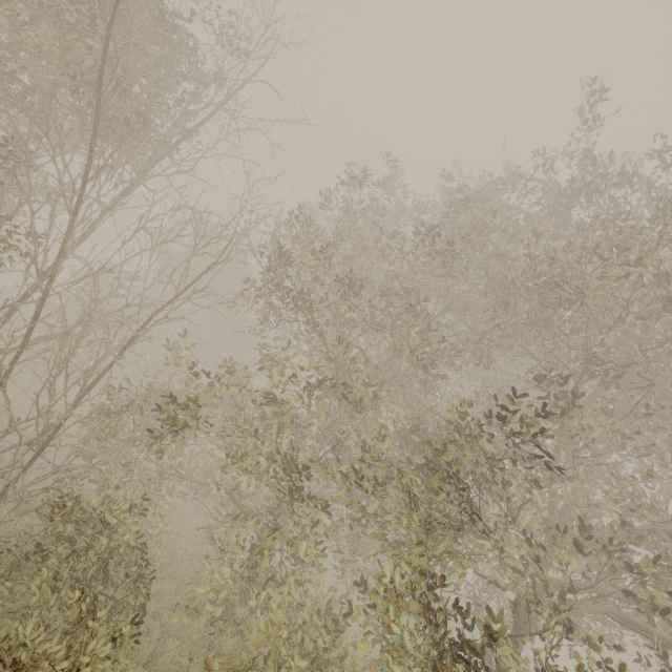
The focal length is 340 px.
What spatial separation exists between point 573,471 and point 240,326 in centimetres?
1871

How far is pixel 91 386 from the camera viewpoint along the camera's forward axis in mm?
6227

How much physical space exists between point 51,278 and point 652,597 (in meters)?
9.55

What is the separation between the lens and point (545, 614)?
4523 millimetres

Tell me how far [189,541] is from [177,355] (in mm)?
10860

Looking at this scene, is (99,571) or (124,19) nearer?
(124,19)

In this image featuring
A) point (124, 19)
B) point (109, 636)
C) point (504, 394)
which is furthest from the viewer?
point (504, 394)

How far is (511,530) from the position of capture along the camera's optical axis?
5000 millimetres

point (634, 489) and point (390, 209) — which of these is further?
point (390, 209)

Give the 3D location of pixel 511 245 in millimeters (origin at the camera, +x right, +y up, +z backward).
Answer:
(3701, 1911, -7070)

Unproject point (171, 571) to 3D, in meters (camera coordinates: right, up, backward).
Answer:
(-4.97, -7.13, -10.16)

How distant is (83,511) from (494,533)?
22.0 ft

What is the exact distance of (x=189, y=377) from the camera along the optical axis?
5953 millimetres

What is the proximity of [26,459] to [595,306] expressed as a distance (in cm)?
1686

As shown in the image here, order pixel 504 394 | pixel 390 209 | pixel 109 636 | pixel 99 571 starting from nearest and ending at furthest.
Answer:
pixel 109 636 < pixel 99 571 < pixel 504 394 < pixel 390 209

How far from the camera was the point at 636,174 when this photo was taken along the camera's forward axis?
675 cm

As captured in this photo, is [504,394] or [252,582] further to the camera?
[504,394]

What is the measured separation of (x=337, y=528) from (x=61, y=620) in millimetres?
3560

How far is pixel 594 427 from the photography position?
17.8ft

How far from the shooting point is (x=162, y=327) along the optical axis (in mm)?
22422

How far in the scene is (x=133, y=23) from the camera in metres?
5.68

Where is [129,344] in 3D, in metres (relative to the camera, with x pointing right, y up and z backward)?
(-4.00, -0.17, -6.52)

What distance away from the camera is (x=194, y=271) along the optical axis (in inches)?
760
